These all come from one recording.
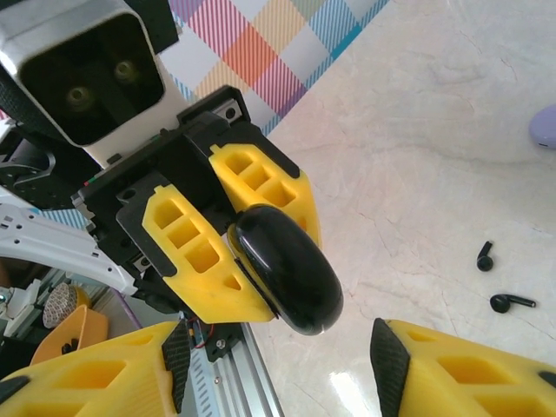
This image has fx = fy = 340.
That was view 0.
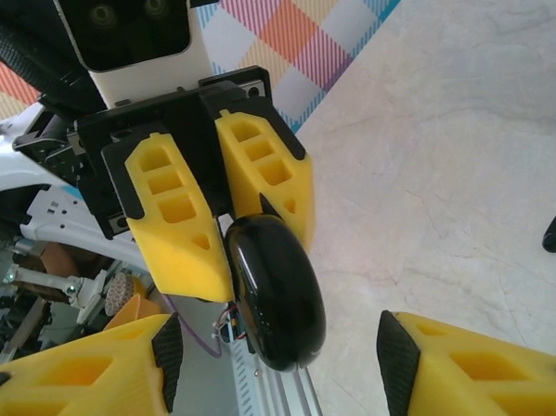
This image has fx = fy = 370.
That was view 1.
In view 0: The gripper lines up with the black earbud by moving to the right.
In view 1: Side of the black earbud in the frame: right.
